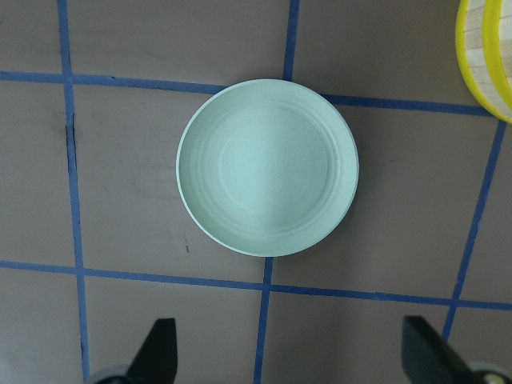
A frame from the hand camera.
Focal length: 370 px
- Is the green plate at 267,166's width under 40 centimeters? Return JSON.
- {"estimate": true}
- Tell me the distance from the viewpoint to the green plate at 267,166. Answer in centimeters. Return JSON.
- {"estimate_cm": 42.7}
